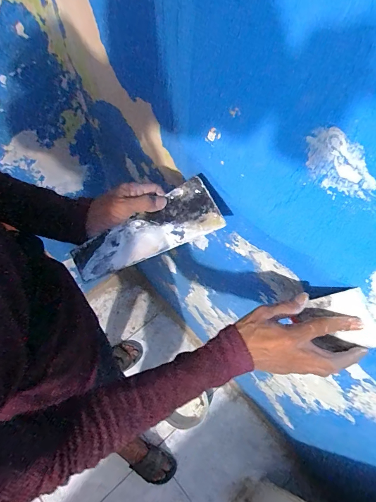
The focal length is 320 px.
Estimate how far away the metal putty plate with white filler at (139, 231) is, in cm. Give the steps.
Endpoints: (75, 267), (212, 199)
True size ≈ 21.8 cm
Size in pixels = √((212 − 75)² + (267 − 199)²) = 153 px
Depth = focal length × true size ÷ size in pixels = 320 × 21.8 ÷ 153 = 45.6 cm
